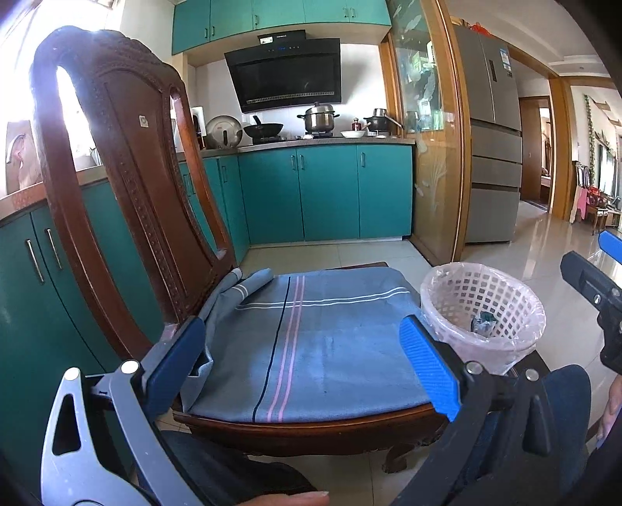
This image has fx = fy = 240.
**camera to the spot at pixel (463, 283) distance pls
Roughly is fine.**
Approximately 0.45m.

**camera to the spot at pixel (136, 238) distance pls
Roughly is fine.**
Approximately 0.27m.

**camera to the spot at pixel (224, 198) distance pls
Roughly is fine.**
Approximately 1.35m.

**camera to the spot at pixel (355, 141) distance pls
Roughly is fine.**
Approximately 1.49m.

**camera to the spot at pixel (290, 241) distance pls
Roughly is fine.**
Approximately 1.83m.

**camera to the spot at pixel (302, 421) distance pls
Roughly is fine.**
Approximately 0.24m.

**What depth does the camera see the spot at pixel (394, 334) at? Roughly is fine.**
Approximately 0.36m.

